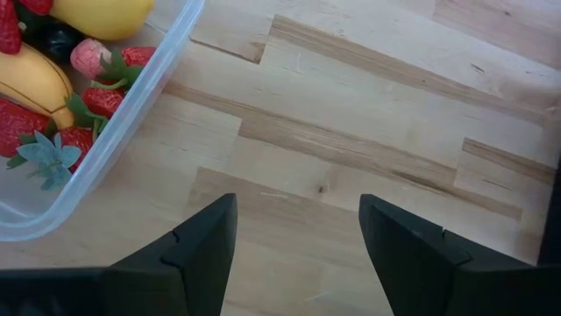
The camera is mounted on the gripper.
depth to the spot at pixel <337, 229> (centimetres): 22.4
extra depth of the spot at pixel <392, 145> over the spot at pixel <147, 290> (centimetres): 19.1
the spot at pixel <359, 233> observed depth (centimetres): 22.7
measured depth of the spot at pixel <264, 128> (centimetres): 21.9
viewer distance to the spot at pixel <543, 169> (centimetres): 25.3
the spot at pixel <203, 45> depth (centimetres): 21.5
Euclidean the spot at pixel <359, 233>–the spot at pixel <337, 229> (centimetres): 1.9
